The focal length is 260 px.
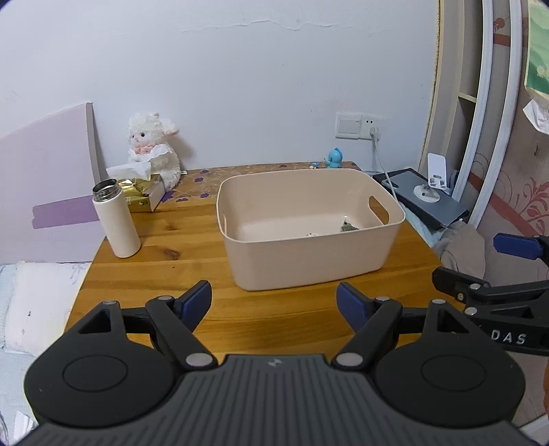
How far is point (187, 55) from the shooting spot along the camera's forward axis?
584mm

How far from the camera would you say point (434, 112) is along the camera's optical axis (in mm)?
774

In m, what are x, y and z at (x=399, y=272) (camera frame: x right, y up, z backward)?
(0.233, -0.091, -0.443)

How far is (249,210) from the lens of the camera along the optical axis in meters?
0.530

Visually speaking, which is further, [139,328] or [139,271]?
[139,271]

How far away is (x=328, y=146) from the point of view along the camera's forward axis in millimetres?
831

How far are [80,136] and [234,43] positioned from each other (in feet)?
1.792

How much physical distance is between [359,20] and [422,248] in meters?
0.692

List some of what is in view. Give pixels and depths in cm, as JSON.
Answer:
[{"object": "white flask", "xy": [116, 219], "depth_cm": 41.5}, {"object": "beige plastic bin", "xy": [309, 260], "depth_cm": 36.9}, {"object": "phone stand", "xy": [432, 185], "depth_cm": 67.8}, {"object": "white plush lamb", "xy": [153, 151], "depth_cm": 61.8}, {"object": "wooden table", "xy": [178, 247], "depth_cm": 49.8}, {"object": "gold tissue box", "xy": [140, 196], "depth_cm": 57.8}]

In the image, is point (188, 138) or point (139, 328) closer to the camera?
point (139, 328)

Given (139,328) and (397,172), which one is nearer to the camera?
(139,328)

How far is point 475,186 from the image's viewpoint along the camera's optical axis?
697 millimetres

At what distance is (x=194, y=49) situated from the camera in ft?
1.895

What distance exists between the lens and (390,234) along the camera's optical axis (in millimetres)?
375

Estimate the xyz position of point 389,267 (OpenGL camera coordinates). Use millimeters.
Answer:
(218, -82, -455)

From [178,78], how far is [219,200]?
471 mm

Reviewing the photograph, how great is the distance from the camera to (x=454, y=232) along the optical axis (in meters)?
0.638

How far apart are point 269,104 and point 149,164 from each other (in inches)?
15.41
